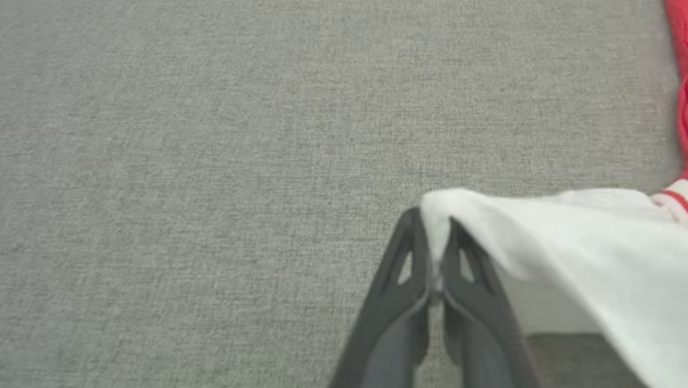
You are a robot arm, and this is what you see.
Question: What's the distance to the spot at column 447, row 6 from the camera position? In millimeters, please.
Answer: 246mm

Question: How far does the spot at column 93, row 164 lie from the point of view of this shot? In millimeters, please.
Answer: 208mm

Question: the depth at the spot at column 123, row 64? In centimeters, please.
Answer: 25.0cm

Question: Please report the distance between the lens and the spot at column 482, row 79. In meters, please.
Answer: 0.207m

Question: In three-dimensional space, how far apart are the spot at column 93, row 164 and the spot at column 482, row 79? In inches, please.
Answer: 6.6in

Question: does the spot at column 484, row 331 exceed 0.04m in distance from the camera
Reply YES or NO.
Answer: YES

